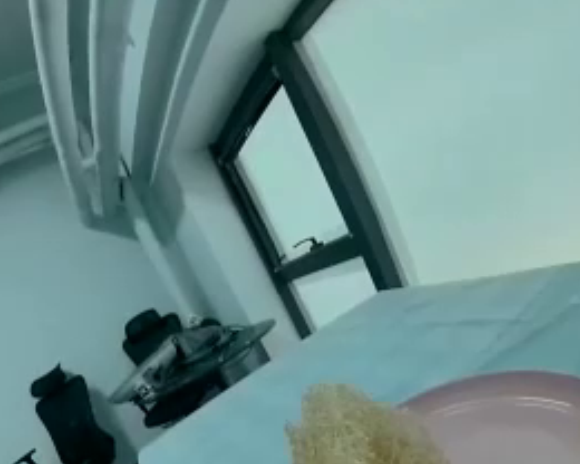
Operator: Distance of point (213, 152) from the lens? Answer in cm. Round it. Digits only.
Robot: 217
Operator: Quick one: how much further out is point (92, 407) than the pink plate at (561, 462)? Answer in cm. Round it. Digits only.
Robot: 209
Operator: Give the depth of the sponge at (371, 458) relative to the camera. Answer in cm. Round it. Digits only.
Robot: 9
Operator: Estimate the true distance between the sponge at (371, 458) and point (545, 311). Answer in cm. Round it. Digits only.
Robot: 43
Operator: Which one is deeper in the image, point (458, 237) or point (489, 322)?
Robot: point (458, 237)
Operator: Pick the nearer of point (545, 311) and point (242, 201).
Robot: point (545, 311)
Operator: what is distance of point (110, 210) to the camera
Answer in cm. Round it. Digits only.
Robot: 269
Operator: From the pink plate at (561, 462), how far is point (213, 152)? Answer in cm. Round it. Digits only.
Robot: 222
